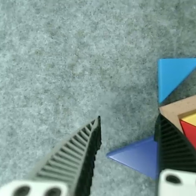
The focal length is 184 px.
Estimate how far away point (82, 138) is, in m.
0.105
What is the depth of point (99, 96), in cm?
16.0
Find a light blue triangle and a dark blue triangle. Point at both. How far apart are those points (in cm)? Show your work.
Light blue triangle: pixel (173, 73), depth ≈ 14.3 cm
Dark blue triangle: pixel (138, 155), depth ≈ 14.5 cm
Offset across the image ≈ 6.9 cm
Depth offset = 14.5 - 14.3 = 0.2 cm
Straight-line distance = sqrt(offset across the image^2 + depth offset^2) = sqrt(6.9^2 + 0.2^2) = 6.9 cm
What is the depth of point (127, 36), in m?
0.160
